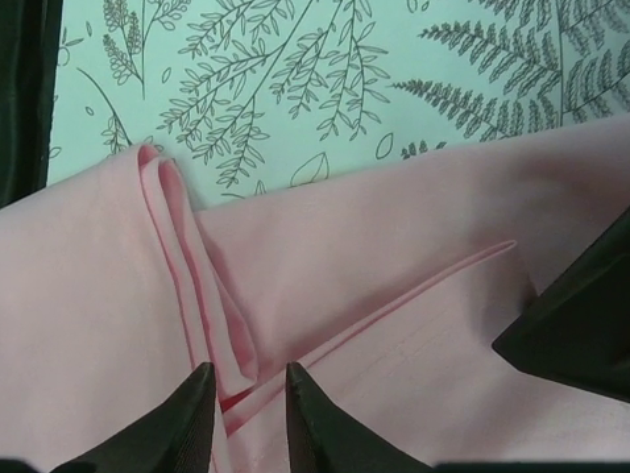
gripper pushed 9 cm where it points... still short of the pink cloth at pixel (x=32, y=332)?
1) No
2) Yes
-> 1)
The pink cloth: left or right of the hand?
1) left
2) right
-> 1)
